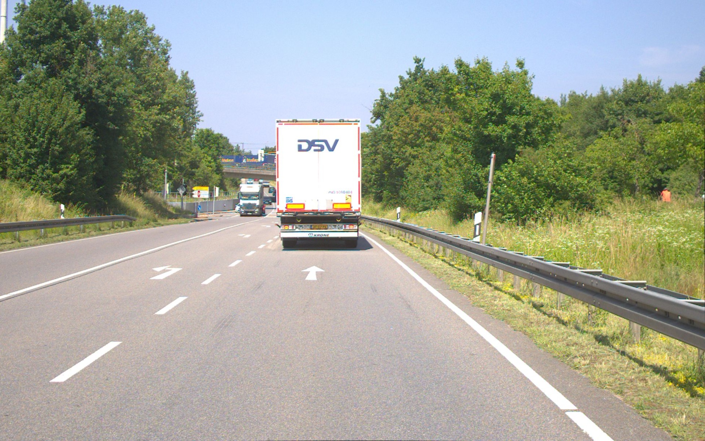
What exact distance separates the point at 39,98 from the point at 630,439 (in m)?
62.9

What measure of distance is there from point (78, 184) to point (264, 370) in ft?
193

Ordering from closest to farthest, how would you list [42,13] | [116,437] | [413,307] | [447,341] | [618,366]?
[116,437] → [618,366] → [447,341] → [413,307] → [42,13]

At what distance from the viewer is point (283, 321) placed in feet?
50.8

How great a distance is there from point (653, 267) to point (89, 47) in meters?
56.7

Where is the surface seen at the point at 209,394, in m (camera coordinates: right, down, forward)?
(-1.09, 1.36, 9.70)

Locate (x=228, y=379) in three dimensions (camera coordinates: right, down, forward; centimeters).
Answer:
(-101, 135, 1048)

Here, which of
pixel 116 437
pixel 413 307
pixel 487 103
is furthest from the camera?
pixel 487 103

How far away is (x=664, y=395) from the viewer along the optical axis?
31.1 feet

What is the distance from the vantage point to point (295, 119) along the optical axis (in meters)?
37.2

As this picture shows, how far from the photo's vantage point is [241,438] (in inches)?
313

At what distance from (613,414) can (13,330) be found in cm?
792

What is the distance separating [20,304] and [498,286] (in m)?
7.95

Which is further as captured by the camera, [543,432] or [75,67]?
[75,67]

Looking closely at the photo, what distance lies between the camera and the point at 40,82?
234 ft

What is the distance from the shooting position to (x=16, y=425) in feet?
27.2

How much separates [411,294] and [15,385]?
10593mm

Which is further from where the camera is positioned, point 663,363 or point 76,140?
point 76,140

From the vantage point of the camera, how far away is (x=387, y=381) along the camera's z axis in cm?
1037

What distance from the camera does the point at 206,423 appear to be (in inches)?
339

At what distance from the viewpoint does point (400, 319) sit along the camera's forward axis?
15762mm

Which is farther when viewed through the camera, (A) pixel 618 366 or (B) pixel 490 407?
(A) pixel 618 366

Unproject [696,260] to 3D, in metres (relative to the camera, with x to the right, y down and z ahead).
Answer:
(6.59, 0.83, 24.00)
